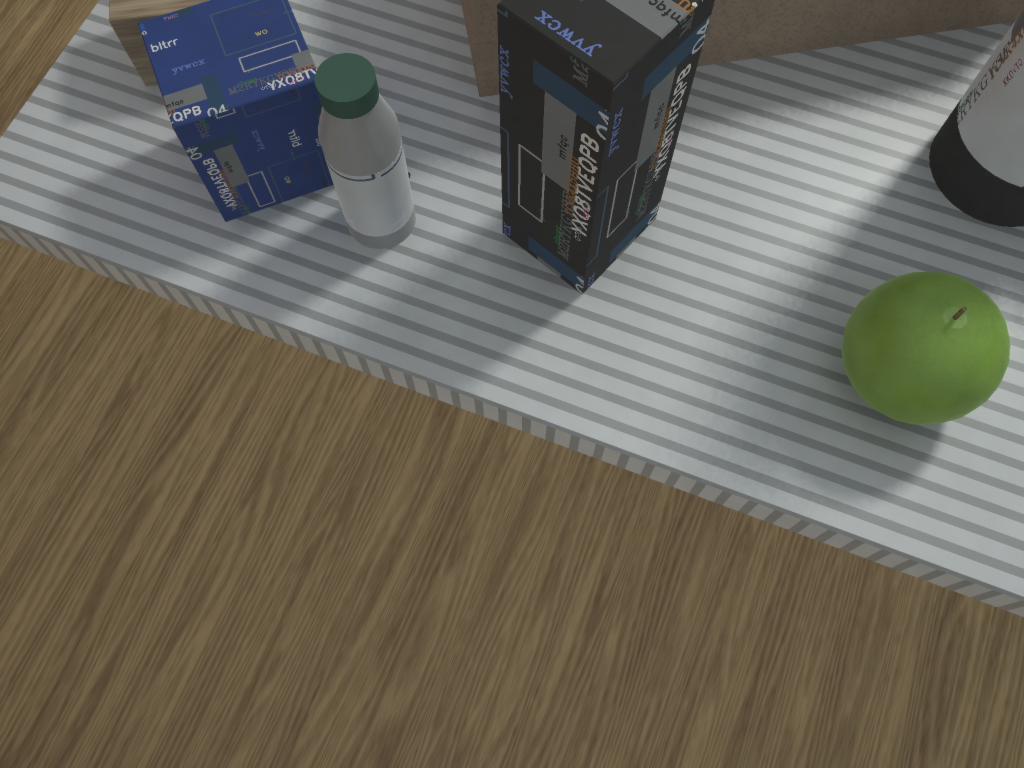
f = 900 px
the box at pixel (241, 100) distance to camera	0.483 m
camera-to-point at (244, 158) distance	0.520 m
farther from camera (the point at (690, 33) vs the bottle at pixel (364, 152))	The bottle at pixel (364, 152)
depth of the point at (1018, 190)	0.529 m
the point at (606, 85)-to-point at (885, 15) depth gap	0.219 m
the point at (959, 12) camera depth	0.603 m
distance the box at pixel (241, 100) to the point at (244, 158)	0.044 m
the point at (570, 91) depth estimate	0.395 m
